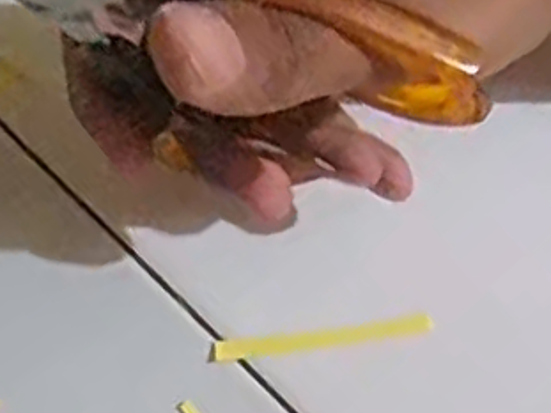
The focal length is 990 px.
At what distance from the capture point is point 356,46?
0.18 meters

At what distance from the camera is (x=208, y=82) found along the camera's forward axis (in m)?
0.16

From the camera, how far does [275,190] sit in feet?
0.79

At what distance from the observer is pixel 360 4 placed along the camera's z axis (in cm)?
18.3

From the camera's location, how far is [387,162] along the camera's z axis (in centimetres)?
24.8

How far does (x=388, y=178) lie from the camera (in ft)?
0.82

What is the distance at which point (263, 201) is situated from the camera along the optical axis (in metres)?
0.24

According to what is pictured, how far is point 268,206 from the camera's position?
0.24m

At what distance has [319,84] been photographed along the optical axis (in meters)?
0.19

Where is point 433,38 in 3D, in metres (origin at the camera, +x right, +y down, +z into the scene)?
(0.030, -0.032, 0.187)
